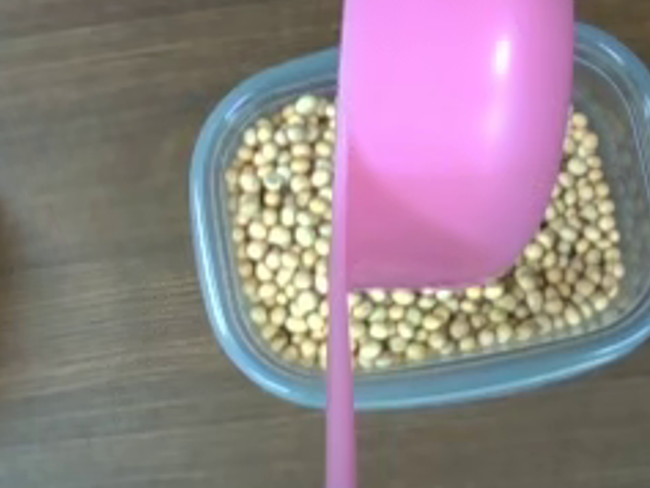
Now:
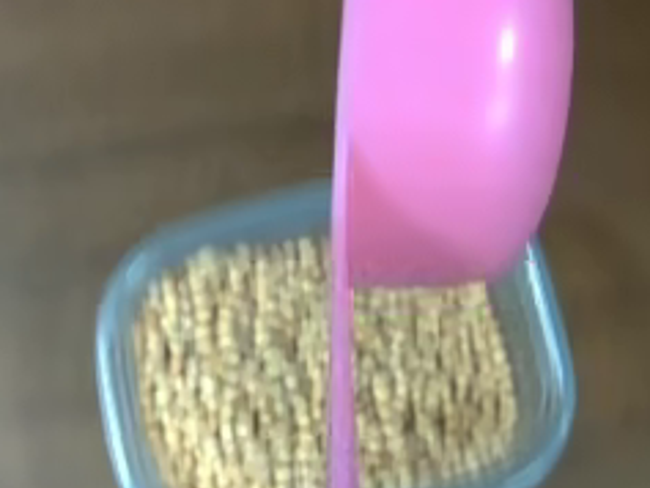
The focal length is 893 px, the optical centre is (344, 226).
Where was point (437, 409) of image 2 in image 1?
[538, 261]
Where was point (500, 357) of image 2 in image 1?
[607, 210]
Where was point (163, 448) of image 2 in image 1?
[256, 291]
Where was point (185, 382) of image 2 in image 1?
[280, 232]
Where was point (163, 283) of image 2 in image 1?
[260, 133]
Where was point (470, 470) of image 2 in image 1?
[571, 323]
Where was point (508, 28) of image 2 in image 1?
moved
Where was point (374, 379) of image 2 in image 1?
hidden
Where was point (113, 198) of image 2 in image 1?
[205, 44]
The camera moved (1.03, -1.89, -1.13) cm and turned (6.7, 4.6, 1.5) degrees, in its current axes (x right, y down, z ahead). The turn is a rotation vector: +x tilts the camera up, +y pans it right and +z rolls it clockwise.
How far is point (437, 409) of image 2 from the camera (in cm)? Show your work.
In image 1: (538, 261)
Lens distortion: small
With the camera's turn undone = (538, 261) rotated by (-6.7, -4.6, -1.5) degrees = (468, 361)
Parallax in y = 361 - 409 = -48 px
Pixels from centre = 361 - 226 = 135 px
Depth = (focal length * move down - pixels from centre * move ahead) / parallax = (893 * (-1.89) - 135 * (-1.13)) / (-48) = (-1687.77 - (-152.55)) / (-48) = -1535.22 / (-48) = 32.0 cm
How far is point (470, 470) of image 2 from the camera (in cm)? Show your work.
In image 1: (571, 323)
Lens distortion: small
With the camera's turn undone = (571, 323) rotated by (-6.7, -4.6, -1.5) degrees = (503, 423)
Parallax in y = 423 - 470 = -47 px
Pixels from centre = 423 - 226 = 197 px
Depth = (focal length * move down - pixels from centre * move ahead) / parallax = (893 * (-1.89) - 197 * (-1.13)) / (-47) = (-1687.77 - (-222.61)) / (-47) = -1465.16 / (-47) = 31.2 cm
